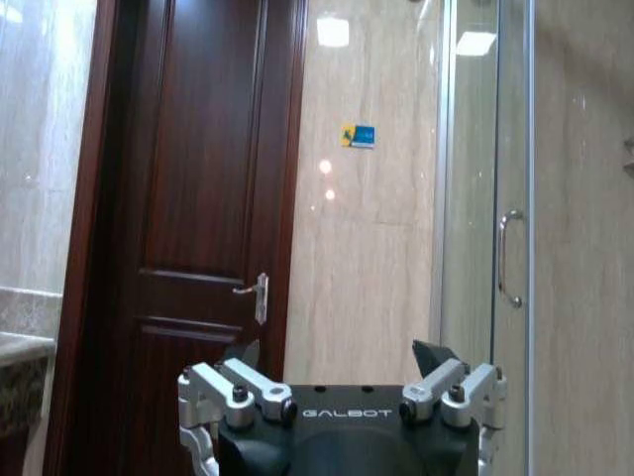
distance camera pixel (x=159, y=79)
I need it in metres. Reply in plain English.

Relative to the camera, pixel (x=159, y=79) sits at a depth of 1.359 metres.

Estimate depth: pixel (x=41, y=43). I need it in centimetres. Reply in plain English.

The range from the camera to pixel (x=41, y=43) is 128.4 centimetres.

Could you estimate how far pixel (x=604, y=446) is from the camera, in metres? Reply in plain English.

The z-distance from the camera to pixel (x=604, y=446) is 1.070 metres.

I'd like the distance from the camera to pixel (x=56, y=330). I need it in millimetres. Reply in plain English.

Pixel (x=56, y=330) appears at a camera distance of 1152 millimetres.

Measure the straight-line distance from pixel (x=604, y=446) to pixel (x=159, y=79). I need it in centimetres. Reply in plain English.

Measured in 3D, the distance from pixel (x=604, y=446) to pixel (x=159, y=79) is 194.7 centimetres.

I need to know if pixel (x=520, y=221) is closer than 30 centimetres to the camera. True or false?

false

